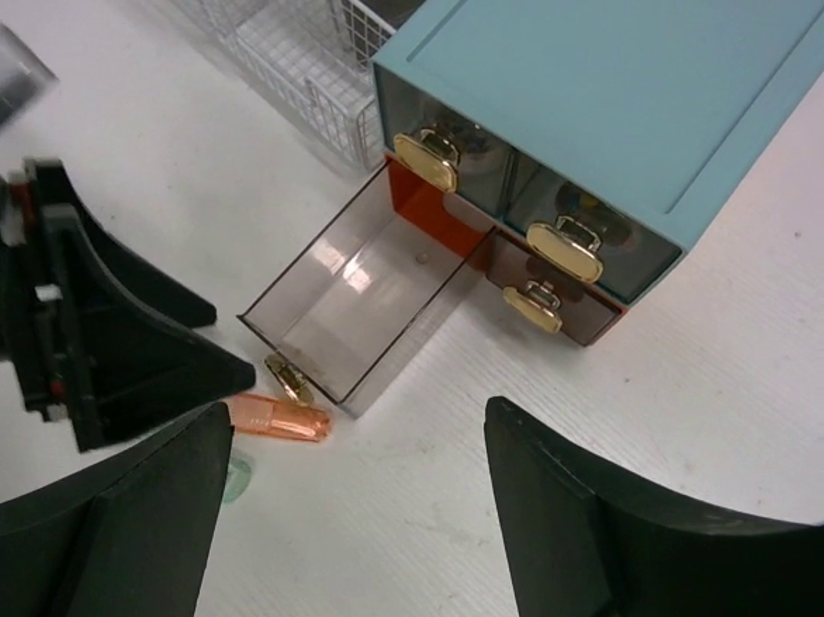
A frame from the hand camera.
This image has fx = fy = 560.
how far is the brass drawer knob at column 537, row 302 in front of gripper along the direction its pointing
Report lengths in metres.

0.138 m

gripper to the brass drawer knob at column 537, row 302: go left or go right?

right

